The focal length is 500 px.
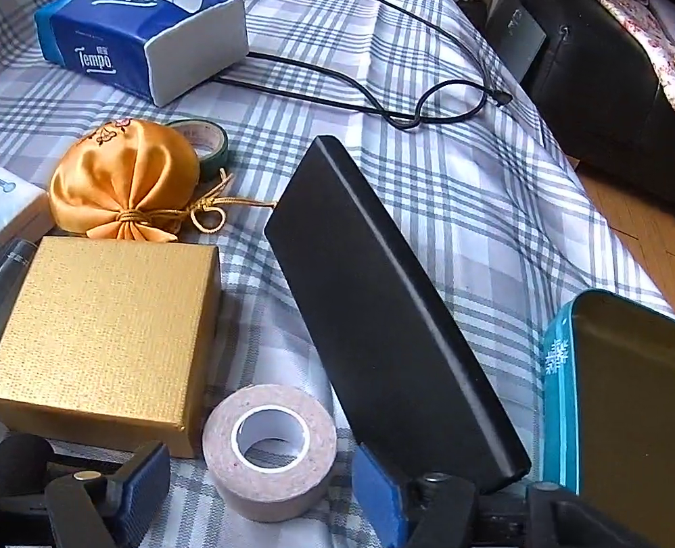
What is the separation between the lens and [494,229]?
315 mm

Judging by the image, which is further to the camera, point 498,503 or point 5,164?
point 5,164

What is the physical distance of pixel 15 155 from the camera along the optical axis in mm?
291

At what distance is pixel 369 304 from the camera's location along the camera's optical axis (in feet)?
0.66

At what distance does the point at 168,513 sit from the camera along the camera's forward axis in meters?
0.17

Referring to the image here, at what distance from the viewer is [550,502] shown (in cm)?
8.0

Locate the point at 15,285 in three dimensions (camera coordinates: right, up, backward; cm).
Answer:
(-14.7, -0.2, -20.0)

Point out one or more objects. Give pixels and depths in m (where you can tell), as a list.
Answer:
- shiny orange satin drawstring pouch (123, 182): 0.228 m
- blue Tempo tissue box (138, 40): 0.299 m
- long black flat case (387, 327): 0.191 m
- black cable (366, 96)
- square gold cardboard box (107, 338): 0.180 m

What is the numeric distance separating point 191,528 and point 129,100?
30.3 cm

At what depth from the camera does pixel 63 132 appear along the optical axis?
311 mm

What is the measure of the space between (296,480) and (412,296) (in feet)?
0.25

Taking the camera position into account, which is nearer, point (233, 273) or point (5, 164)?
point (233, 273)

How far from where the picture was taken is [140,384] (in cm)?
17.0

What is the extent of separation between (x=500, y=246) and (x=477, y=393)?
6.63 inches

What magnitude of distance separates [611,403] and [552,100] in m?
0.90

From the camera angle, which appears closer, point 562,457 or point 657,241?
point 562,457

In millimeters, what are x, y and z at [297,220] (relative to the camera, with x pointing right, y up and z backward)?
(-19, 25, -239)

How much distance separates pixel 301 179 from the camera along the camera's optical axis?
23.6 cm
